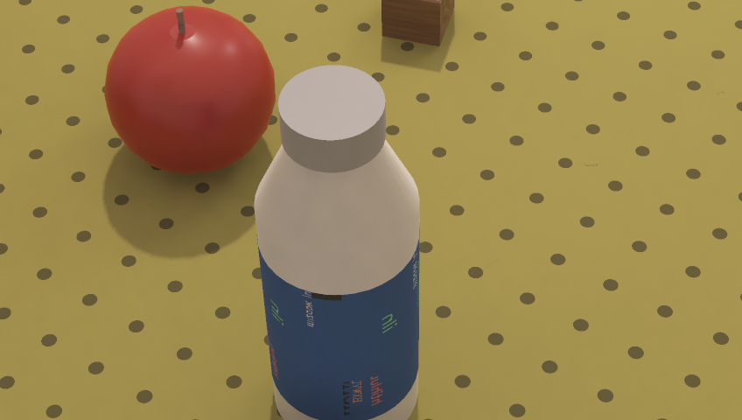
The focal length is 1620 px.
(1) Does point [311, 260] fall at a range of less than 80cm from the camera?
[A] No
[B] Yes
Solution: B
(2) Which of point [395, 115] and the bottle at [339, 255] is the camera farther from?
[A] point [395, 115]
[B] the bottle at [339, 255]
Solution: A
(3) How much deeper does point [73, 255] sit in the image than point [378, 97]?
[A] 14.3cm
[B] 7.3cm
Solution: A
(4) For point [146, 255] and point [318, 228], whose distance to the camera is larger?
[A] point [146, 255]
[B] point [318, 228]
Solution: A
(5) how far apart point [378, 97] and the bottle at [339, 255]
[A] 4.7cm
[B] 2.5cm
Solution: A
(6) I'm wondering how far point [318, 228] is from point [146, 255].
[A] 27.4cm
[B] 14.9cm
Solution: B
